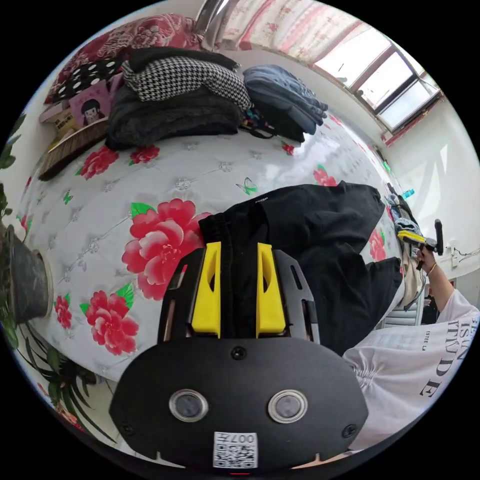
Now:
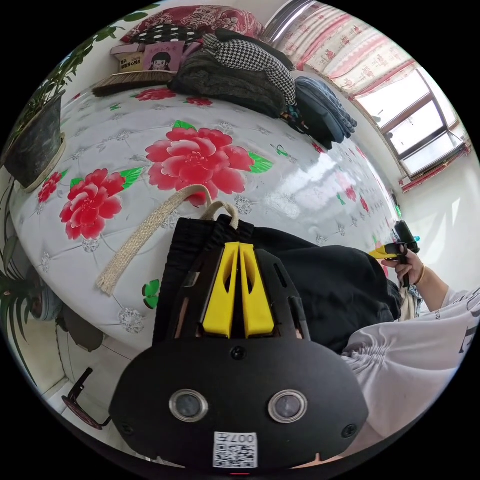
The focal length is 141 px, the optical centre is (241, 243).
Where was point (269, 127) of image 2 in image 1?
[230, 153]
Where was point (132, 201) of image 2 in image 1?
[142, 317]
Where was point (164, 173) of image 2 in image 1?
[151, 283]
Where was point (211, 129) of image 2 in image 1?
[169, 201]
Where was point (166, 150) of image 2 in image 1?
[139, 254]
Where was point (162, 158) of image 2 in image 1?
[141, 266]
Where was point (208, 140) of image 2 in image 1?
[172, 221]
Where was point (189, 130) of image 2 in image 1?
[149, 215]
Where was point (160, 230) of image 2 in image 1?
hidden
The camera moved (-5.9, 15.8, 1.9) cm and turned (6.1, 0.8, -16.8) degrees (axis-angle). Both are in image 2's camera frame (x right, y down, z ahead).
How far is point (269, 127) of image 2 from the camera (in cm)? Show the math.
In image 1: (230, 153)
Lens distortion: too large to triangulate
Depth ≈ 35.1 cm
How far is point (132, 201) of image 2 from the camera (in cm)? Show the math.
In image 1: (142, 317)
Lens distortion: too large to triangulate
Depth ≈ 16.4 cm
